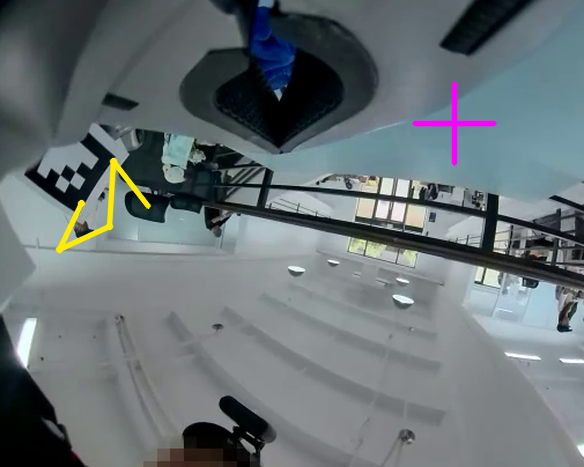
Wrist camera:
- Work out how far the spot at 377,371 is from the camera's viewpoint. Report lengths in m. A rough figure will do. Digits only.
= 2.9
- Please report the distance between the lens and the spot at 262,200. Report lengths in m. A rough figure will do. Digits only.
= 1.3
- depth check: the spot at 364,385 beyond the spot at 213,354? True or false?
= False.
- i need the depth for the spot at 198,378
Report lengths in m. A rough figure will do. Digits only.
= 2.3
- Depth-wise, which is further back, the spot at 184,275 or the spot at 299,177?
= spot at 184,275
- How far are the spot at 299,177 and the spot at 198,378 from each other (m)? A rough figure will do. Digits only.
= 4.0
